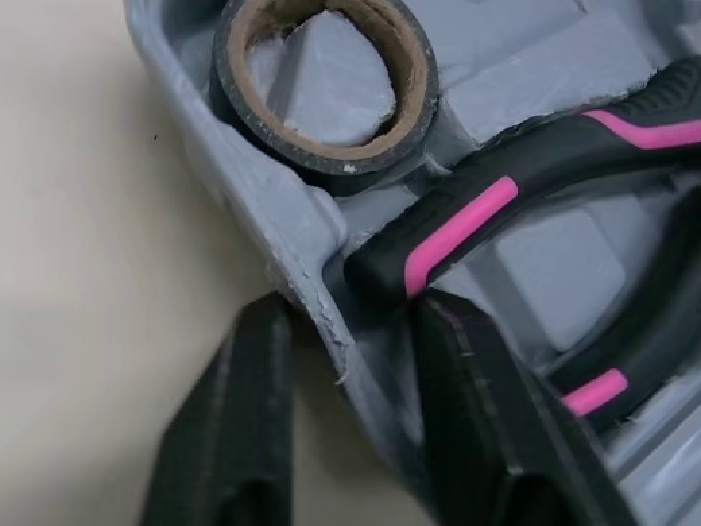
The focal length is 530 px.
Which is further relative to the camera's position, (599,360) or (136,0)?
(599,360)

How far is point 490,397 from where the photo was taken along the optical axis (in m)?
0.065

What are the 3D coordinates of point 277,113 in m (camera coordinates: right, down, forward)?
(-0.012, -0.025, 0.090)

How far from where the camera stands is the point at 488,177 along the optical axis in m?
0.096

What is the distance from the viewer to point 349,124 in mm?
92

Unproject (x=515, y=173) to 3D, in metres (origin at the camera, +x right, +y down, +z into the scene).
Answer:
(0.029, -0.016, 0.096)

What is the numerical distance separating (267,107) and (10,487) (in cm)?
7.5

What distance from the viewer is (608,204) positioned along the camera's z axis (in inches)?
4.50

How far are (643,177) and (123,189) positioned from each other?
0.356 feet

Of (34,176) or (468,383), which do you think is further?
(34,176)

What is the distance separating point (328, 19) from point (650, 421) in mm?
95

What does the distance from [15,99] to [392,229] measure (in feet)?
0.232

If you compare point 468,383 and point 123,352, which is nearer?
point 468,383

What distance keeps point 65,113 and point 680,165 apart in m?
0.124

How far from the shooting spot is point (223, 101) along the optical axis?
0.275ft

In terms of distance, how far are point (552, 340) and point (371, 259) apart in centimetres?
4.2

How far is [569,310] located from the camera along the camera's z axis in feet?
0.348

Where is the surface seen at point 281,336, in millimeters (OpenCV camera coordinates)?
(-10, 10, 75)

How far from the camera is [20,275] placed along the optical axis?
8.6 centimetres

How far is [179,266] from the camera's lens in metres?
0.093

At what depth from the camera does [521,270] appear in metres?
0.104
